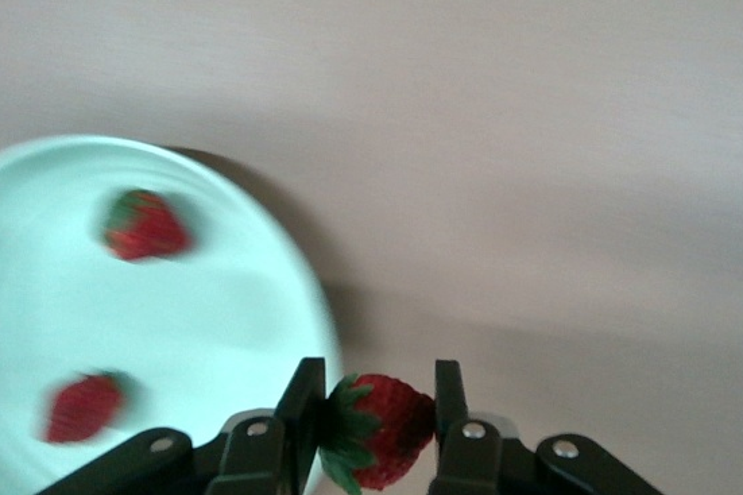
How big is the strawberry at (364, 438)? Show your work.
Actual size ≈ 3.1 cm
Endpoints: (336, 480), (403, 383)
Size in pixels = √((403 − 336)² + (480 − 383)²) = 118 px
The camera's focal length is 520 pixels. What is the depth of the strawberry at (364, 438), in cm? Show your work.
Depth = focal length × actual size / size in pixels = 520 × 3.1 / 118 = 13.7 cm
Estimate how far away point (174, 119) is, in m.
0.23
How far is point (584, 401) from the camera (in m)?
0.23
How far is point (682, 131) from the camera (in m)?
0.22
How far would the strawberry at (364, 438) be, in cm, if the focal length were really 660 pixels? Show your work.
Depth = focal length × actual size / size in pixels = 660 × 3.1 / 118 = 17.3 cm
